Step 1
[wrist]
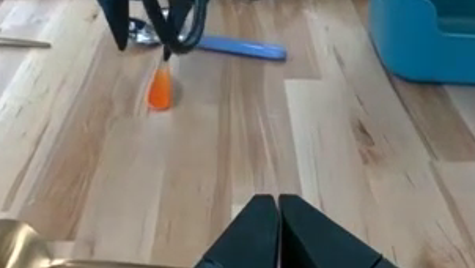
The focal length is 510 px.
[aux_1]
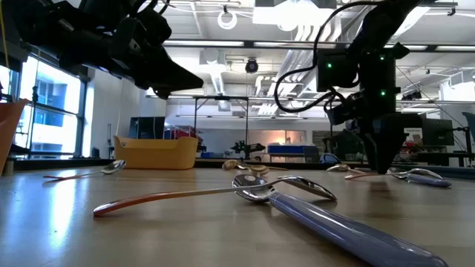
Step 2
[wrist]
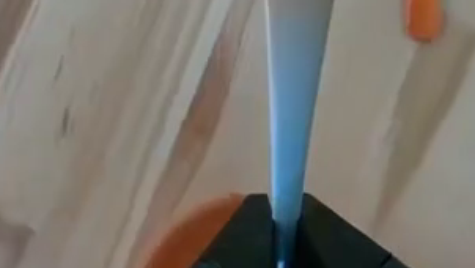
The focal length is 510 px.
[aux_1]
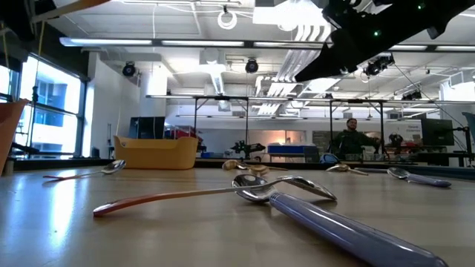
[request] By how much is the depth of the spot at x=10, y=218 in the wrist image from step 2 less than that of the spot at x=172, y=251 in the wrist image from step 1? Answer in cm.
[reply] 4.9cm
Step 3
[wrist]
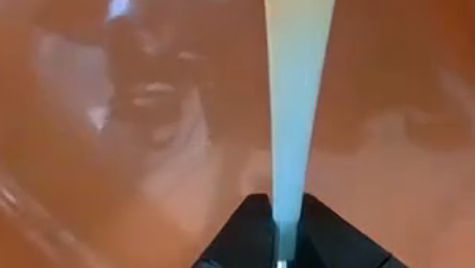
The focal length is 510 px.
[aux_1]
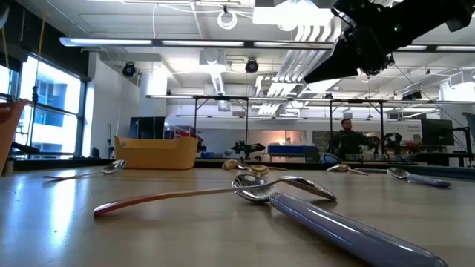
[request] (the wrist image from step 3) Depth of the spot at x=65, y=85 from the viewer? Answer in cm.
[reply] Around 13.6cm
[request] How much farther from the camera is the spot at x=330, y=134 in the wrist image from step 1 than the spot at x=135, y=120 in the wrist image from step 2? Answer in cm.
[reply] 12.6cm
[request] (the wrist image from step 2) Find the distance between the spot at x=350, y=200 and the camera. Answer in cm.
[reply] Around 25.1cm
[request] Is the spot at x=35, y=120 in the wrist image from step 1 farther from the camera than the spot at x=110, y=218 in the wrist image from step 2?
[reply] Yes
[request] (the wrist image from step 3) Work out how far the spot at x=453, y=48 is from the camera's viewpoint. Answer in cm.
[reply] Around 12.7cm
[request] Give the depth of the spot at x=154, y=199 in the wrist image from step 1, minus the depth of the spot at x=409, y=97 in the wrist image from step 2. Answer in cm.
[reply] 5.3cm
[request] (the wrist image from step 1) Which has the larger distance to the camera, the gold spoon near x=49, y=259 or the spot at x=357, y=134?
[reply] The spot at x=357, y=134
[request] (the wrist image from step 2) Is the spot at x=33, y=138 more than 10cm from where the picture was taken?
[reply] Yes
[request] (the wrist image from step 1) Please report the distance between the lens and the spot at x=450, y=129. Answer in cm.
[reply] Around 37.8cm
